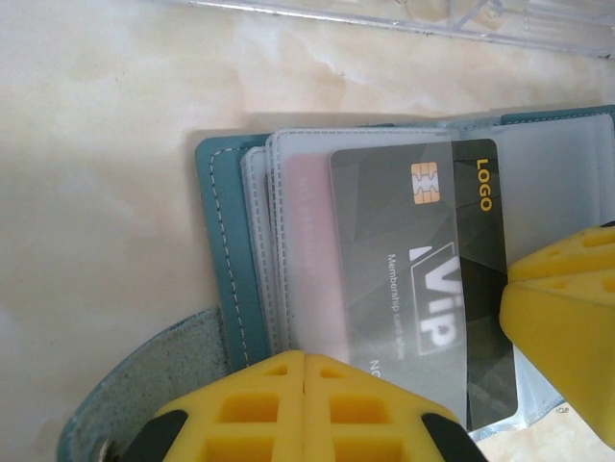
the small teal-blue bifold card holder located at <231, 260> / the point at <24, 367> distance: 2 in
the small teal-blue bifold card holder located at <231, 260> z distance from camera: 4 in
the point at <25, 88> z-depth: 3 in
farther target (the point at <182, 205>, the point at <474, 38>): the point at <474, 38>
